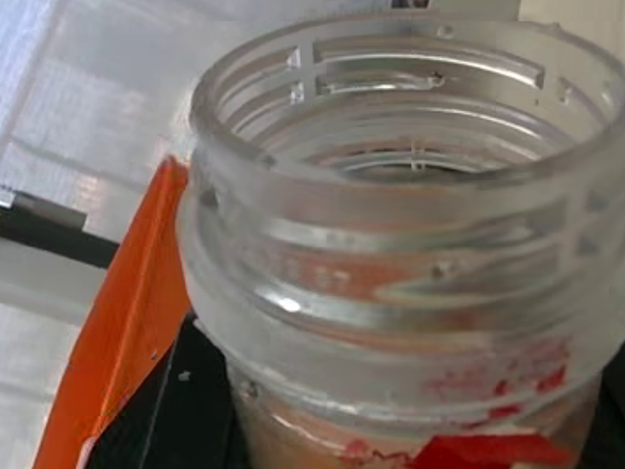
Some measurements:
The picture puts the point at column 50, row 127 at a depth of 725 millimeters.
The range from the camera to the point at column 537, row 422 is 60 millimeters.
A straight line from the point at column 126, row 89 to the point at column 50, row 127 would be 91 millimeters long.
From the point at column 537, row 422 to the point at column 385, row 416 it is 14 millimeters.
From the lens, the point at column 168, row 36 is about 782 millimeters away.
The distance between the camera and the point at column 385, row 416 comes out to 57 millimeters.
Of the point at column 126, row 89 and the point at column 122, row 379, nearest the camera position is the point at column 122, row 379.
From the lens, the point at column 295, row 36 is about 74 millimeters away.
